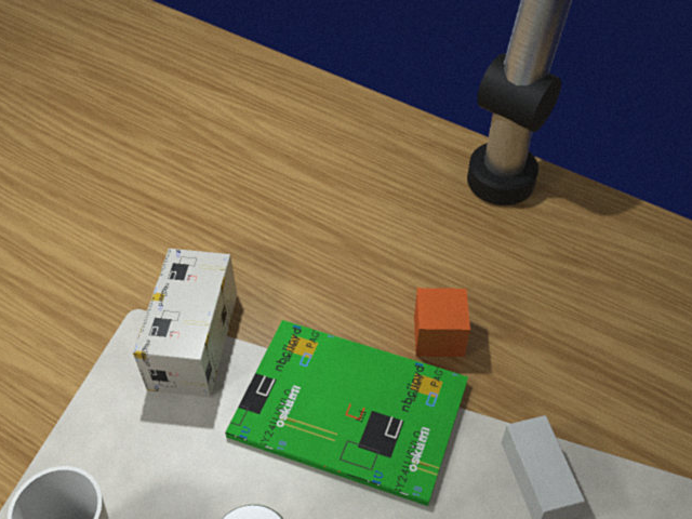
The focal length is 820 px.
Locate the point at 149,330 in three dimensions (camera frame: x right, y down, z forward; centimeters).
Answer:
(-18.7, 6.7, 78.8)

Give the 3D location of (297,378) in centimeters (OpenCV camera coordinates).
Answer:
(-4.8, 11.9, 82.3)

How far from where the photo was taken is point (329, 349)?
84.4 cm

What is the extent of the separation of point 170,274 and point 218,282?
51mm

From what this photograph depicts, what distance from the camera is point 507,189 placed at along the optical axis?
3.148 ft

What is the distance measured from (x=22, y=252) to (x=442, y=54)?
153.1 centimetres

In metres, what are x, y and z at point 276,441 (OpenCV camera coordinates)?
(-0.066, 0.172, 0.780)

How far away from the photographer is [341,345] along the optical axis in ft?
2.781

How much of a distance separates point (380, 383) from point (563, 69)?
160.1 cm

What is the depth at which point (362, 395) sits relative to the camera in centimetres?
81.1

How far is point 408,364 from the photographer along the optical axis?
833mm

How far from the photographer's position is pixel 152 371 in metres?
0.795

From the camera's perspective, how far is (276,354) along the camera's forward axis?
841 mm

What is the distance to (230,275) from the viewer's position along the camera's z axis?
85.8cm

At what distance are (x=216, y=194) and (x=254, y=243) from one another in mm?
93

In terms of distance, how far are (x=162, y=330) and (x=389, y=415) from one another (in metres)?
0.233

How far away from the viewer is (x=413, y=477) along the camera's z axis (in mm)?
757

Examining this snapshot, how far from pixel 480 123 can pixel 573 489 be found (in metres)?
1.442
